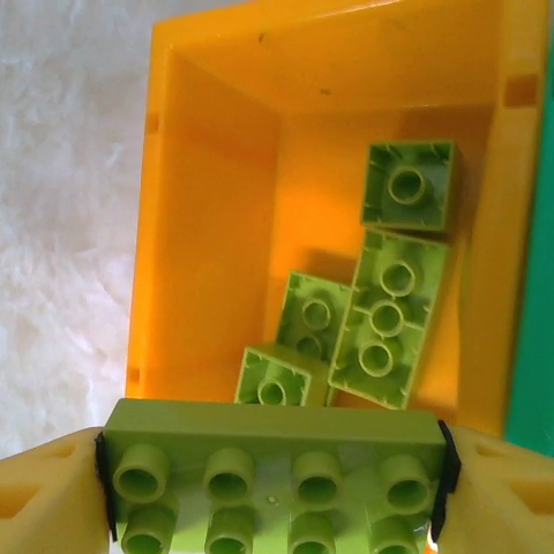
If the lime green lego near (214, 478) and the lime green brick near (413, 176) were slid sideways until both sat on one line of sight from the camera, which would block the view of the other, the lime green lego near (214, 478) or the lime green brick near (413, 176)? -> The lime green lego
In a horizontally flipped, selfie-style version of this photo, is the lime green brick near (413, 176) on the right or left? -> Left
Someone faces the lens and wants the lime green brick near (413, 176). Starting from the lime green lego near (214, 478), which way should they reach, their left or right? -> Left
